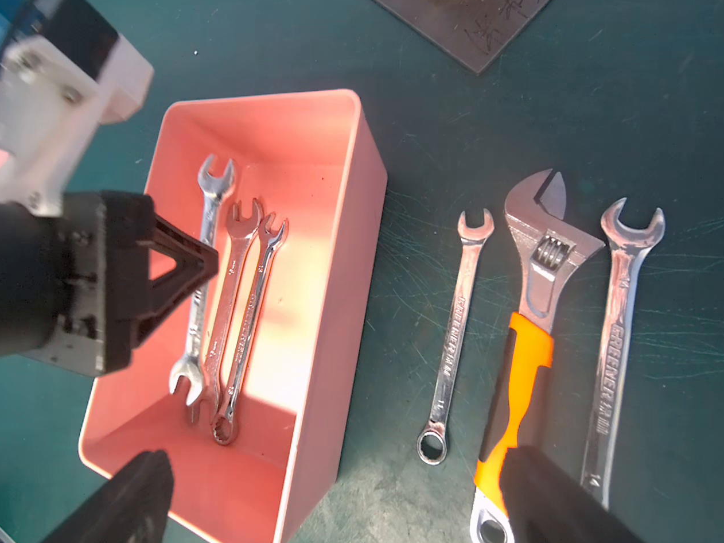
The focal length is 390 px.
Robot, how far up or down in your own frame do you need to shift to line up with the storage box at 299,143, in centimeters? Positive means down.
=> -3.6
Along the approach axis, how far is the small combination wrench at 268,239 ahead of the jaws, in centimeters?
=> 23.2
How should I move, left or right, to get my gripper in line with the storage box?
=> left
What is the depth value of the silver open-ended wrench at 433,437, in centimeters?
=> 24.0
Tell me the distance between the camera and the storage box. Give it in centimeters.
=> 28.4
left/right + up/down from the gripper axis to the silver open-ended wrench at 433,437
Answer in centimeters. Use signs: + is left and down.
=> [-6.6, 10.9]
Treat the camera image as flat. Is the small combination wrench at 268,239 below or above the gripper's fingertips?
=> Above.
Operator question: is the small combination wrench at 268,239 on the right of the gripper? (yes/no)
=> No.
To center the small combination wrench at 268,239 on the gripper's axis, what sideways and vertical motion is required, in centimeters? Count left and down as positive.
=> [4.9, 3.6]
